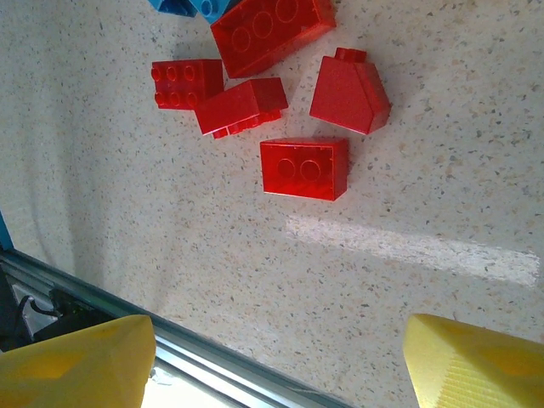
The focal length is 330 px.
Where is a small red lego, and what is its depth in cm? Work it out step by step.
Location: (303, 167)
Edges: (262, 169), (348, 169)
Apparent size = 348 − 262 = 86 px
Real size ≈ 5.1 cm
Depth = focal length × real size / apparent size = 330 × 5.1 / 86 = 19.6 cm
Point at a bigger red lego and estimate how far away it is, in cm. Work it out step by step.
Location: (184, 82)
Edges: (186, 60), (189, 109)
Apparent size = √((189 − 186)² + (109 − 60)²) = 49 px
Real size ≈ 3.0 cm
Depth = focal length × real size / apparent size = 330 × 3.0 / 49 = 20.2 cm
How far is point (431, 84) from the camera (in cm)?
16.2
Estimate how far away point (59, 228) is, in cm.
45.3
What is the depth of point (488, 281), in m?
0.178
